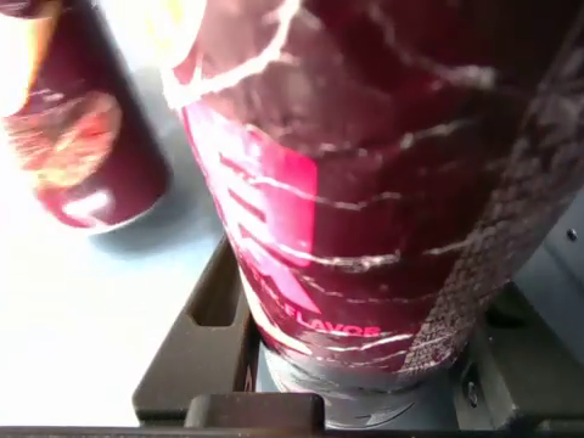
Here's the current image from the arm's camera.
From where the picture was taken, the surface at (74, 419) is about 0.187 metres away.
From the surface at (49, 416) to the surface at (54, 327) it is 0.046 metres.
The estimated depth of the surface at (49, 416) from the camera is 0.190 metres.
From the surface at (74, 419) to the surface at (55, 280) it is 0.082 metres.
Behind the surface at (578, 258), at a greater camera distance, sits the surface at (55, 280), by 0.058 metres.
